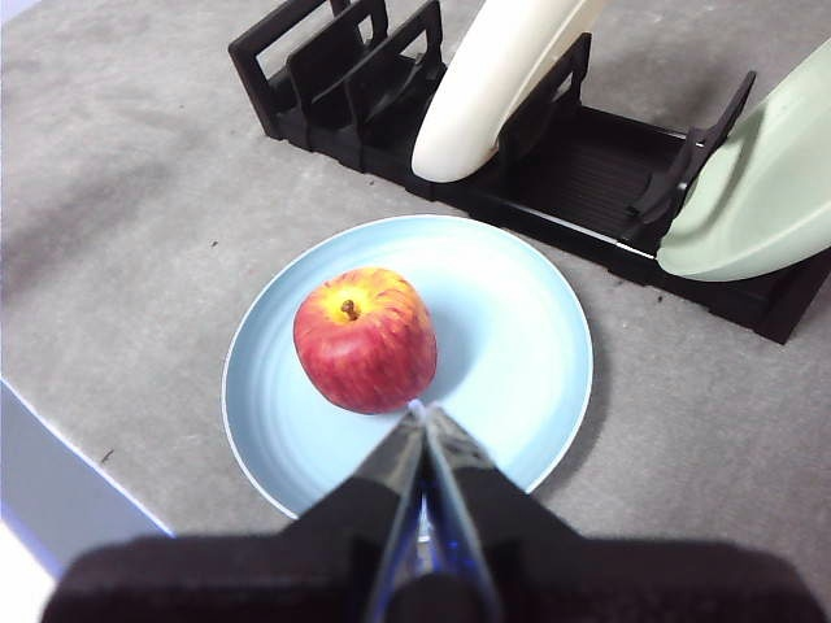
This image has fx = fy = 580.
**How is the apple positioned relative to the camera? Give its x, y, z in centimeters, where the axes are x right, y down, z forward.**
(-2.8, 1.3, 27.0)

